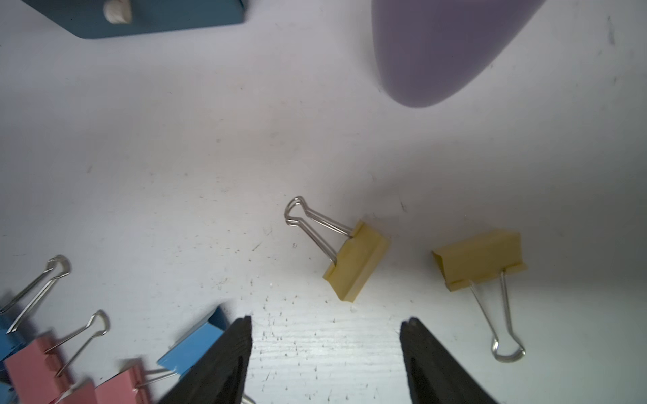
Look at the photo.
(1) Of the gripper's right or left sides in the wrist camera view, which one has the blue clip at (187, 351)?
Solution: left
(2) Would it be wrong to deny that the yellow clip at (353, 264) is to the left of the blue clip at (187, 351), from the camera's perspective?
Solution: no
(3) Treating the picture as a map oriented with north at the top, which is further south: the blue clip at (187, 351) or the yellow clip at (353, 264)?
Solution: the blue clip
